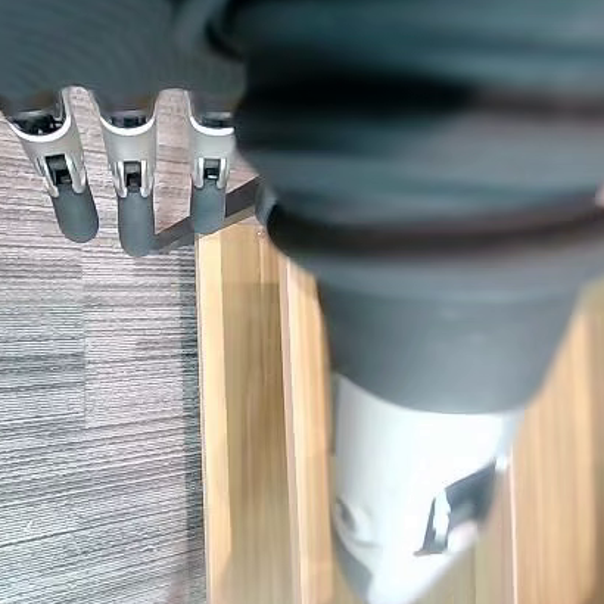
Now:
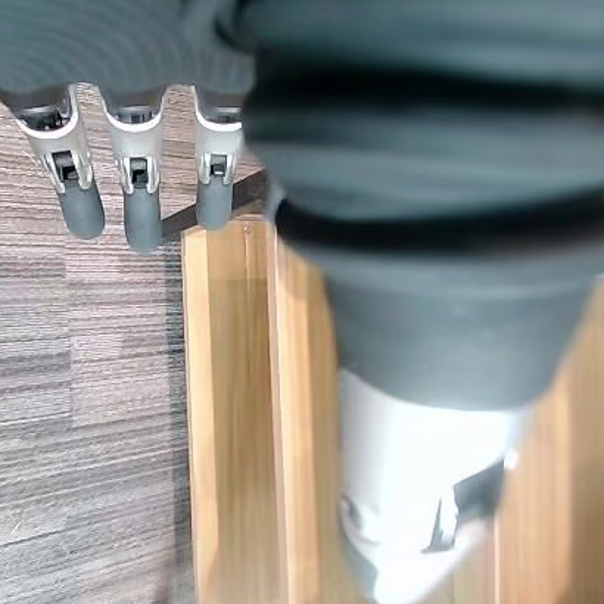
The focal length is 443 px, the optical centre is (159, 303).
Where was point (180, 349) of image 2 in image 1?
[193, 353]
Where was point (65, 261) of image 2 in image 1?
[81, 263]
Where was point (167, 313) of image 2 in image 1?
[181, 317]
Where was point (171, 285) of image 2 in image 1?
[185, 289]
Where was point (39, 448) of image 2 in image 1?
[52, 447]
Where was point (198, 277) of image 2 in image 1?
[212, 281]
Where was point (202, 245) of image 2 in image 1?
[216, 249]
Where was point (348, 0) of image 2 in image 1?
on the gripper
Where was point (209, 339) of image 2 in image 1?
[223, 341]
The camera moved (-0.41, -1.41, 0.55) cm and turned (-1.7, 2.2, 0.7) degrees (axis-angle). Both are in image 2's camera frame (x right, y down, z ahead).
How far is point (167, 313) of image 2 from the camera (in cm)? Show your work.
Match in image 1: (181, 317)
Lens distortion: small
With the camera's turn undone = (181, 317) rotated by (1.7, -2.2, -0.7) degrees = (164, 304)
Shift in y = 304 - 313 = -9 px, too small to triangulate
Depth by eye ~ 61.9 cm
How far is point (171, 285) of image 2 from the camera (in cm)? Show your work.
Match in image 1: (185, 289)
Lens distortion: small
With the camera's turn undone = (185, 289) rotated by (1.7, -2.2, -0.7) degrees = (168, 276)
Shift in y = 276 - 285 = -9 px, too small to triangulate
Depth by eye ~ 62.1 cm
